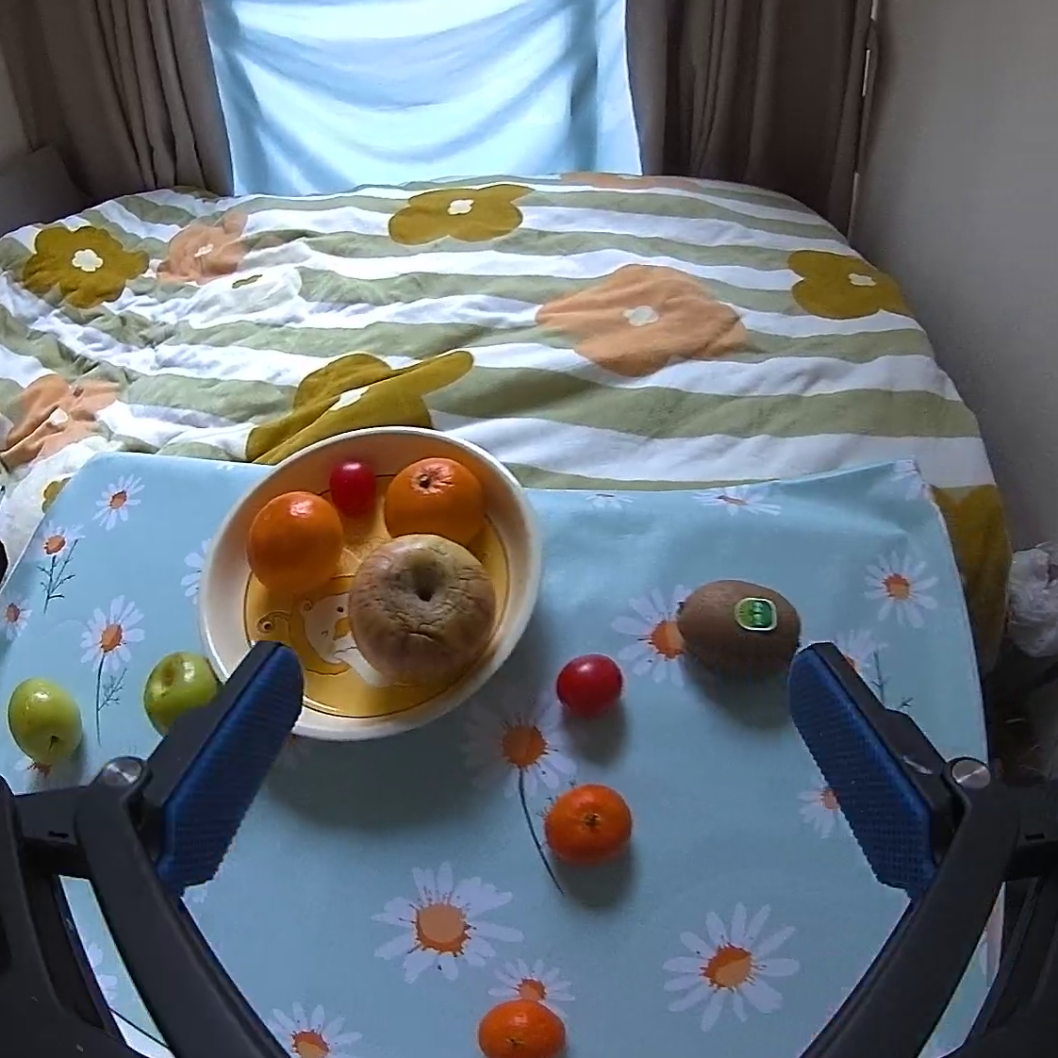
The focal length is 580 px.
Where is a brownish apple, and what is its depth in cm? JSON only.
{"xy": [424, 607], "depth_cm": 25.1}
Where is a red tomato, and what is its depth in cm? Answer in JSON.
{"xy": [589, 683], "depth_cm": 26.6}
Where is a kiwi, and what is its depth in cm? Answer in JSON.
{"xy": [738, 626], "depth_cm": 26.9}
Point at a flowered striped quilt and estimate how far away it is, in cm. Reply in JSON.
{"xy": [493, 313], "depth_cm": 81.8}
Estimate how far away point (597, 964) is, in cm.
19.5
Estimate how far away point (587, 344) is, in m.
0.744
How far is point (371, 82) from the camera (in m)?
1.184
